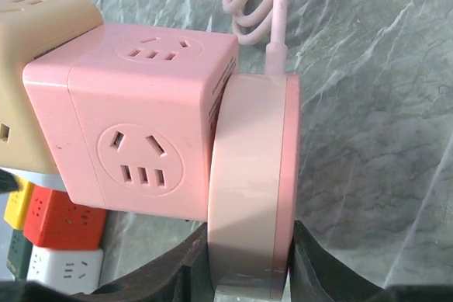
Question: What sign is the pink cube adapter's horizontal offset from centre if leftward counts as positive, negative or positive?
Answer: Positive.

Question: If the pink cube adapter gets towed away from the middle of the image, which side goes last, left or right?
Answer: Right.

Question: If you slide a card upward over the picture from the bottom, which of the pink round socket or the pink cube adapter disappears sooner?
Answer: The pink round socket.

